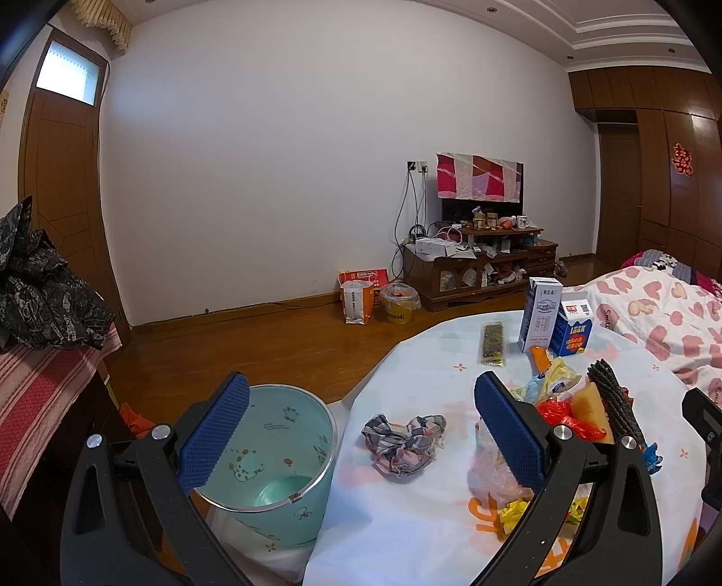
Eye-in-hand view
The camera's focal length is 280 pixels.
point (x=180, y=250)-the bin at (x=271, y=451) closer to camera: The bin at (x=271, y=451).
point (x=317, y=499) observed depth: 0.252 meters.
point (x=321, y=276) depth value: 2.135 meters.
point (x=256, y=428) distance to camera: 0.417 meters.
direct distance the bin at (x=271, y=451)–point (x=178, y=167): 1.981 meters.
